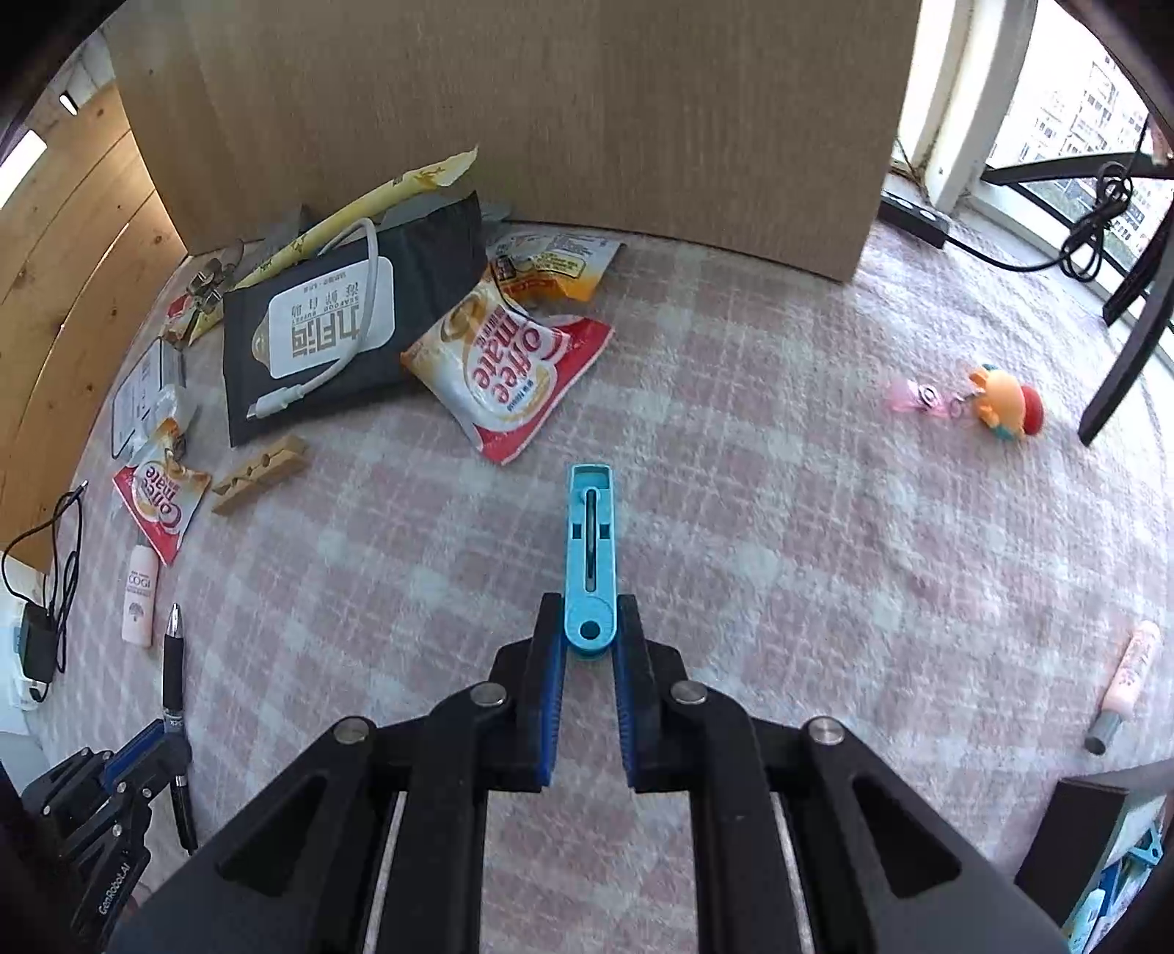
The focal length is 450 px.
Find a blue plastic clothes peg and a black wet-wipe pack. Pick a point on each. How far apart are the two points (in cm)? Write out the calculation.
Blue plastic clothes peg: at (589, 544), depth ≈ 12.4 cm
Black wet-wipe pack: at (353, 323), depth ≈ 15.5 cm
Difference across the image ≈ 12.5 cm
Depth difference = 15.5 - 12.4 = 3.1 cm
Distance = √(difference across the image² + depth difference²) = √(12.5² + 3.1²) = 12.9 cm
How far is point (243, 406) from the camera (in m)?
0.164
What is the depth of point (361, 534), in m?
0.151
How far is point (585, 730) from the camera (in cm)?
12.1
